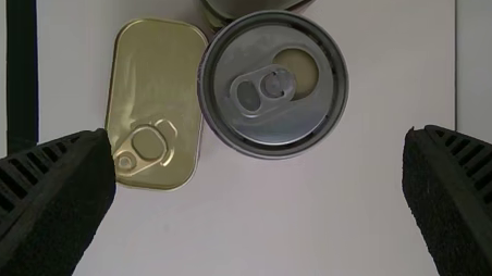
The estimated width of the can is 5.5 centimeters.
